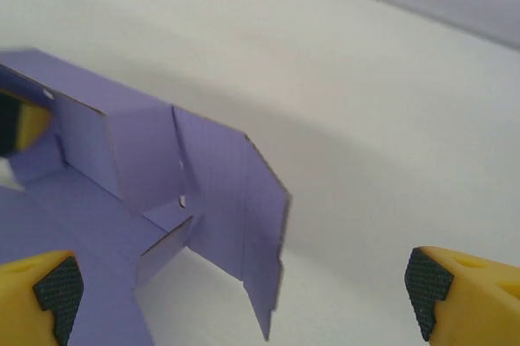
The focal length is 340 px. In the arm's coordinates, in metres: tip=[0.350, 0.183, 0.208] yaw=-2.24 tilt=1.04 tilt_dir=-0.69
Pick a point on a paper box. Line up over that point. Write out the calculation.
Paper box: pixel (122, 155)
Spot straight below the gripper: (239, 323)
Gap right in the image ~ -0.057 m
Gap up in the image ~ 0.059 m
Image right, in the arm's axes = (cos(yaw), sin(yaw)) = (cos(-2.24), sin(-2.24)) = (-0.620, -0.784)
Image up, in the arm's axes = (-sin(yaw), cos(yaw)) = (0.784, -0.620)
Move = gap right * image right + gap up * image up = -0.057 * (-0.620, -0.784) + 0.059 * (0.784, -0.620) = (0.082, 0.008) m
New position = tip + move = (0.350, 0.183) + (0.082, 0.008) = (0.432, 0.191) m
Length of the move = sqrt(0.082**2 + 0.008**2) = 0.082 m
Lined up before the move (within 0.02 m)? 0.082 >= 0.02, so no
